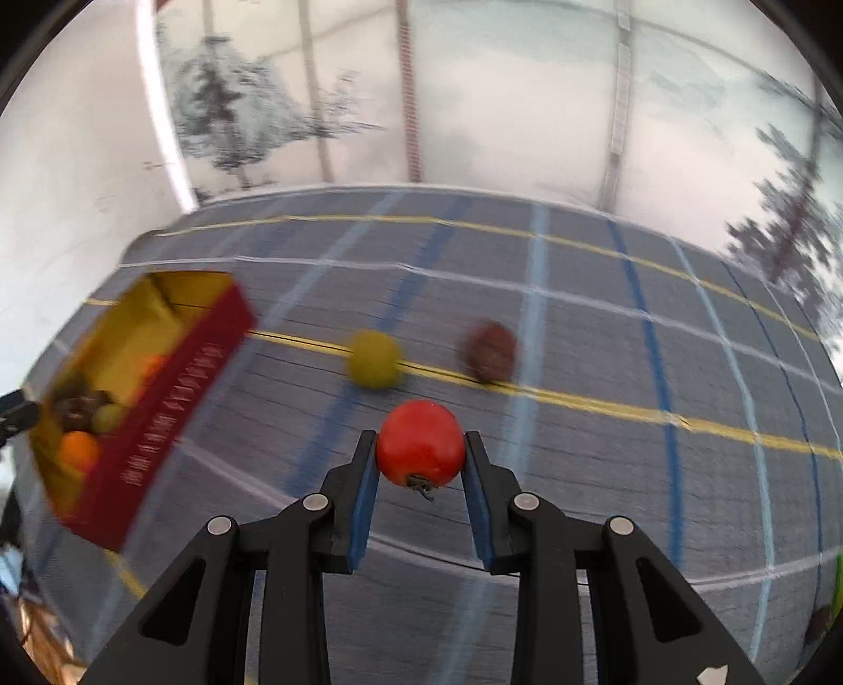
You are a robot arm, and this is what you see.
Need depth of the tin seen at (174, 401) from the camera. 17.3 centimetres
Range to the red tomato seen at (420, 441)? 10.0 centimetres
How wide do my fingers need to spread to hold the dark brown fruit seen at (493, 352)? 3.4 centimetres
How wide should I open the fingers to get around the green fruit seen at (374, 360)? 3.1 centimetres
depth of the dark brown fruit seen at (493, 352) 18.3 centimetres
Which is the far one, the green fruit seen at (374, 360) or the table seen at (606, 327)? The table
